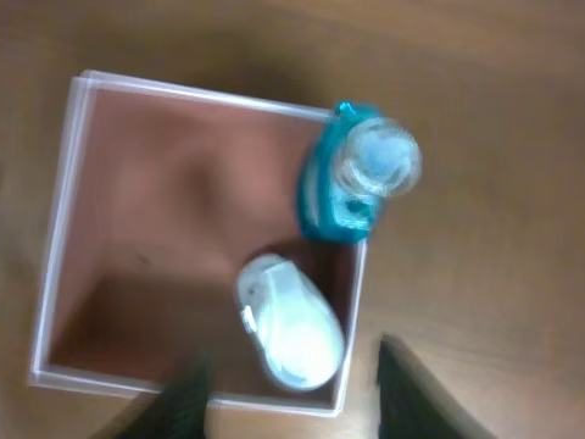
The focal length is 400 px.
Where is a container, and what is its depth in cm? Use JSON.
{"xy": [182, 156], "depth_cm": 33.8}
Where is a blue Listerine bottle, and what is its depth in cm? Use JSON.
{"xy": [363, 162], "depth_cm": 16.8}
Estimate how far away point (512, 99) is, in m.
0.357
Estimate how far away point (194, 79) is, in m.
0.341
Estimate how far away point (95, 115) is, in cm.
25.9
